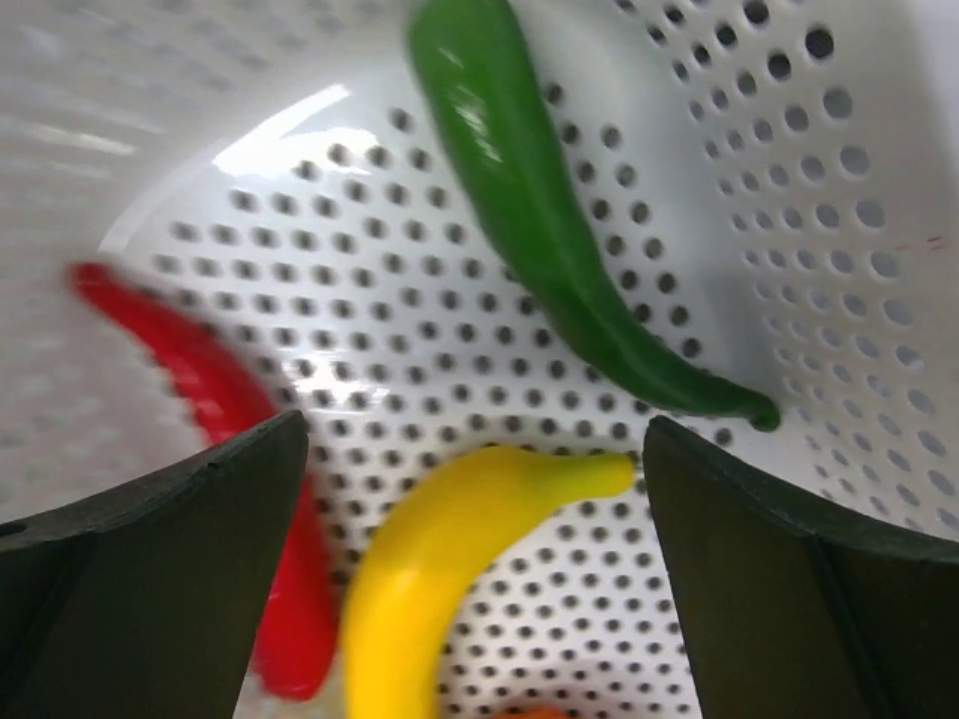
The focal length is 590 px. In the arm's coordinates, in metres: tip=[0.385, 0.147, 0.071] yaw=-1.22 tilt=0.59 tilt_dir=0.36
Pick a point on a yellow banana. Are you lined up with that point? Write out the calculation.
Yellow banana: pixel (436, 569)
Spot straight below the gripper: (477, 372)
Offset right in the image ≈ -0.012 m
Offset up in the image ≈ -0.052 m
Image right, in the arm's axes = (cos(yaw), sin(yaw)) = (cos(-1.22), sin(-1.22)) = (0.344, -0.939)
Image up, in the arm's axes = (-sin(yaw), cos(yaw)) = (0.939, 0.344)
Move = offset right · image right + offset up · image up = -0.012 · (0.344, -0.939) + (-0.052) · (0.939, 0.344) = (-0.053, -0.007) m
New position = tip + move = (0.385, 0.147) + (-0.053, -0.007) = (0.332, 0.140) m
Distance to move = √((-0.053)² + (-0.007)²) = 0.053 m
Lined up (within 0.02 m)? 0.053 ≥ 0.02, so no
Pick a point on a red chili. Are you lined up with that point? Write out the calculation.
Red chili: pixel (212, 390)
Spot straight below the gripper: (477, 372)
Offset right in the image ≈ -0.078 m
Offset up in the image ≈ 0.002 m
Image right, in the arm's axes = (cos(yaw), sin(yaw)) = (cos(-1.22), sin(-1.22)) = (0.344, -0.939)
Image up, in the arm's axes = (-sin(yaw), cos(yaw)) = (0.939, 0.344)
Move = offset right · image right + offset up · image up = -0.078 · (0.344, -0.939) + 0.002 · (0.939, 0.344) = (-0.025, 0.074) m
New position = tip + move = (0.385, 0.147) + (-0.025, 0.074) = (0.360, 0.221) m
Distance to move = √((-0.025)² + 0.074²) = 0.078 m
Lined up (within 0.02 m)? 0.078 ≥ 0.02, so no
